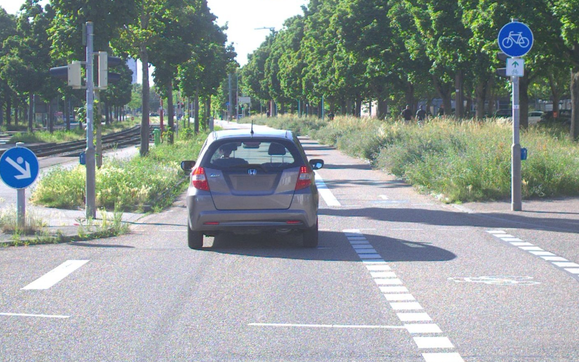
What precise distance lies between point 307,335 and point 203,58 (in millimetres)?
51852

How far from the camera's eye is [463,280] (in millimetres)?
14222

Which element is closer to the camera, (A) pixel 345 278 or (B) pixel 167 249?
(A) pixel 345 278

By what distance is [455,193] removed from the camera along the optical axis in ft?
88.2

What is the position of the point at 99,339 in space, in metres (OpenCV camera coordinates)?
(-1.40, 1.16, 10.47)

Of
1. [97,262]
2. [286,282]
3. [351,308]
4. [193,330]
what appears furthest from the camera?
[97,262]

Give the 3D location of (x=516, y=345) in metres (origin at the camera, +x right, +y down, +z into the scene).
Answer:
(1.61, 1.16, 10.06)

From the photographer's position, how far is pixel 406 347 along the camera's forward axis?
1009 centimetres

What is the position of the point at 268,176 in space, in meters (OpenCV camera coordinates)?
(-0.26, -0.06, 16.95)

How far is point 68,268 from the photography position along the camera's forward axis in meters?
15.5

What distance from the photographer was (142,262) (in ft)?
53.6

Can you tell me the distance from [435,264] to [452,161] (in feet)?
42.0

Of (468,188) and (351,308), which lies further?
(468,188)

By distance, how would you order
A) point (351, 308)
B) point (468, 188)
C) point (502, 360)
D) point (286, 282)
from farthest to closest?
point (468, 188) → point (286, 282) → point (351, 308) → point (502, 360)

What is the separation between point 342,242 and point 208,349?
8.94m

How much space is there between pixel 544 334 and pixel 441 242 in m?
8.30

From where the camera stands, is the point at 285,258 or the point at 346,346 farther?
the point at 285,258

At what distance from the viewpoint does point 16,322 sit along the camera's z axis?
1121 centimetres

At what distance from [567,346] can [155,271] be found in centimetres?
626

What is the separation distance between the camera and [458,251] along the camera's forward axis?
17.4 m

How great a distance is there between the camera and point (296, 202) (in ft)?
56.0

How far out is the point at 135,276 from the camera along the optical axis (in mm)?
14745

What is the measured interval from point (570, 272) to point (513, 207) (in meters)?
9.87
